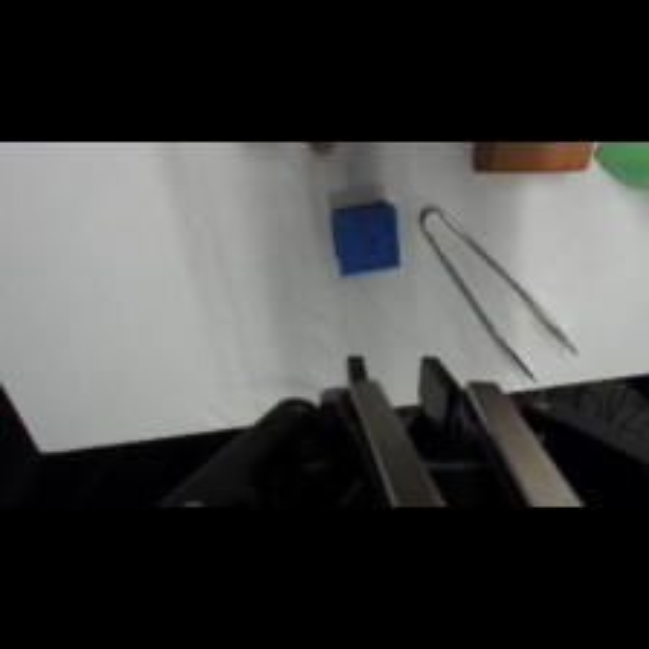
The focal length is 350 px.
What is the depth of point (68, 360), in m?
0.423
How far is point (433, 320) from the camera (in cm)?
40.2
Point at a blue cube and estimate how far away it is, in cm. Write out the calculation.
Position in the image: (366, 239)
Opposite edges: (363, 208), (369, 271)
Apparent size = sqrt((369 - 363)**2 + (271 - 208)**2) = 63 px
Physical size ~ 5.7 cm
Distance from the camera = focal length * physical size / apparent size = 350 * 5.7 / 63 = 31.7 cm
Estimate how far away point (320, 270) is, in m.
0.380
